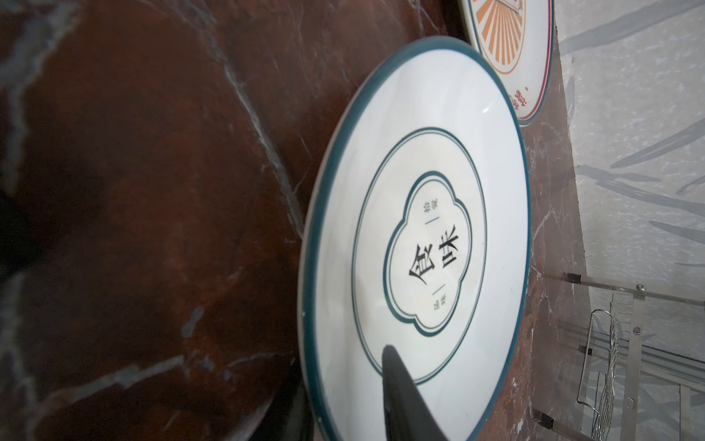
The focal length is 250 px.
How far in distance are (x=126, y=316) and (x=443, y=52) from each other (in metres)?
0.138

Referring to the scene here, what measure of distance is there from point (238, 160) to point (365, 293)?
0.066m

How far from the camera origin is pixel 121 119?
0.061 metres

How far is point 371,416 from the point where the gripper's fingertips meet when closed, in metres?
0.027

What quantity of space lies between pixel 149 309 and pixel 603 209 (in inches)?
26.46

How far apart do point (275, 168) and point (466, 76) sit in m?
0.104

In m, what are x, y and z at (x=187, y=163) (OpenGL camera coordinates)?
(-0.046, 0.015, -0.070)

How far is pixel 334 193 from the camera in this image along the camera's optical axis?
7.7 centimetres

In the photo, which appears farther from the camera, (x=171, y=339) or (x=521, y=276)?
(x=521, y=276)

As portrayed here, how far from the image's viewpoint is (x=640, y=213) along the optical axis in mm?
443

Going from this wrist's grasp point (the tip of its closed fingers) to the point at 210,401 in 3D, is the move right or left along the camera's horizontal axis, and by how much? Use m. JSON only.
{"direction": "left", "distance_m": 0.043}

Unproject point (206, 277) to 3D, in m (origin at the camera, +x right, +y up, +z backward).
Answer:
(-0.043, -0.016, -0.074)

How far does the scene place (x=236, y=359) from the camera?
0.265 feet

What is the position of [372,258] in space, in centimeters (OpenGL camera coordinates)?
(0.9, -1.5, -10.3)

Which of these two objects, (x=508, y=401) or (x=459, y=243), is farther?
(x=508, y=401)

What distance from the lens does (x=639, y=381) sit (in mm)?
332

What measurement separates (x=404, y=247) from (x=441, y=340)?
6.4 cm

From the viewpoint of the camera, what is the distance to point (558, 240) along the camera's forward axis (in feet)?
1.200

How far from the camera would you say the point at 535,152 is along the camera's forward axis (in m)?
0.275

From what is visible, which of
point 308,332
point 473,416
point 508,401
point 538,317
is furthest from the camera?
point 538,317

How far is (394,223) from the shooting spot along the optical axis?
4.43 inches

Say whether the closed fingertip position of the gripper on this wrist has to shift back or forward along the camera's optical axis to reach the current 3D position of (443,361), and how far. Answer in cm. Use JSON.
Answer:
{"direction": "forward", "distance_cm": 5.0}

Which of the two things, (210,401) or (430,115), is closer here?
(210,401)

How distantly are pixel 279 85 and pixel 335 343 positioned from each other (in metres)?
0.086

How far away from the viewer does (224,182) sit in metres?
0.076

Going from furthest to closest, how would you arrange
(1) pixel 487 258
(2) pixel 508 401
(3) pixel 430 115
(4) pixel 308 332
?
(2) pixel 508 401, (1) pixel 487 258, (3) pixel 430 115, (4) pixel 308 332

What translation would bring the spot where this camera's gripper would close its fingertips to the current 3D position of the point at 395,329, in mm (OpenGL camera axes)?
(21, 3, -21)
